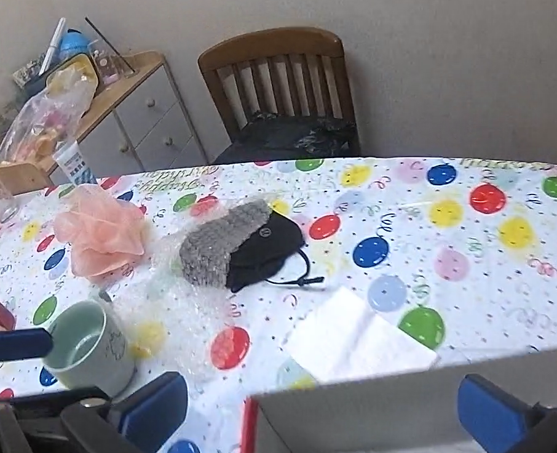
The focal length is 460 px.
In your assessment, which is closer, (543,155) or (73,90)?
(73,90)

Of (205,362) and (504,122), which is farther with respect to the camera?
(504,122)

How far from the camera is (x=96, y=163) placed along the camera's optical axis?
3.397 feet

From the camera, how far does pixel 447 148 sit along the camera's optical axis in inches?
48.93

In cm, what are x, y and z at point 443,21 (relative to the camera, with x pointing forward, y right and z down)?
(101.2, 39.5, -52.1)

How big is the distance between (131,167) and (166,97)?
27.1cm

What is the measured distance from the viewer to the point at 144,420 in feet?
0.35

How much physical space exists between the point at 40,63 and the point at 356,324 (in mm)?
1234

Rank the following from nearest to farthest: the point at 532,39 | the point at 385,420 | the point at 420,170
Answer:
the point at 385,420 < the point at 420,170 < the point at 532,39

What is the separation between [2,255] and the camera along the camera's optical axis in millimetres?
732

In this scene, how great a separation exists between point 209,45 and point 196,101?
198 millimetres

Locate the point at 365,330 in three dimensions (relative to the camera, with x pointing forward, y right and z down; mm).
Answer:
(390, 76, 91)

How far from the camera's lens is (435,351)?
0.35 meters

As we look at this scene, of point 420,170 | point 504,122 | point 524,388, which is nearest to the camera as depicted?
point 524,388

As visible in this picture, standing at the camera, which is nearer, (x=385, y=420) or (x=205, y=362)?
(x=385, y=420)

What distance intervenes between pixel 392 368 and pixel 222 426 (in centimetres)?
15.1

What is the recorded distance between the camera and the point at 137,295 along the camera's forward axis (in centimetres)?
52.5

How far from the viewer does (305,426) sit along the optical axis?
0.27 metres

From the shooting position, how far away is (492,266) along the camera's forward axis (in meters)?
0.40

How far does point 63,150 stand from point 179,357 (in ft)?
1.40

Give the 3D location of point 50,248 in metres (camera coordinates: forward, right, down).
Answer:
(0.682, -0.372, 0.028)

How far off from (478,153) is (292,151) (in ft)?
1.79

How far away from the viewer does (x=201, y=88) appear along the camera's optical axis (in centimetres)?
134.6
